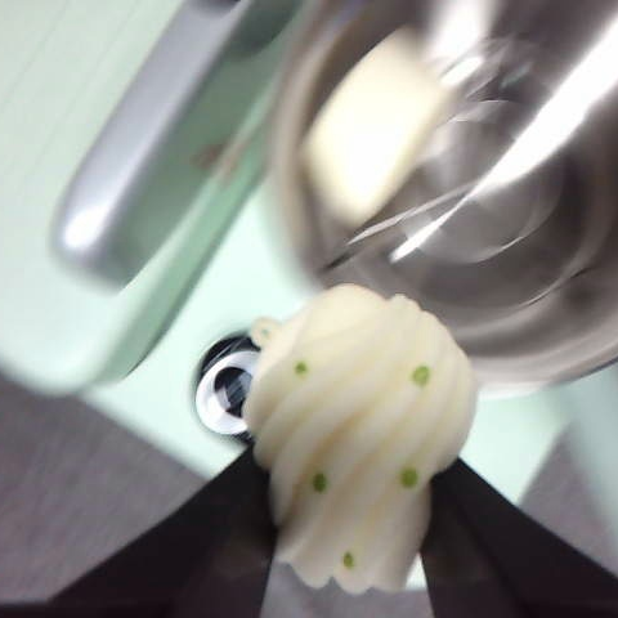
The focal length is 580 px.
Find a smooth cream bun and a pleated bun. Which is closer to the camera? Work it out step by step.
Smooth cream bun: pixel (374, 122), depth ≈ 19.7 cm
Pleated bun: pixel (357, 431), depth ≈ 10.1 cm
Compare the depths: 10.1 < 19.7
Closer: pleated bun
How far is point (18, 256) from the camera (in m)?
0.24
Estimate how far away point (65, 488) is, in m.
0.32
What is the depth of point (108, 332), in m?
0.24
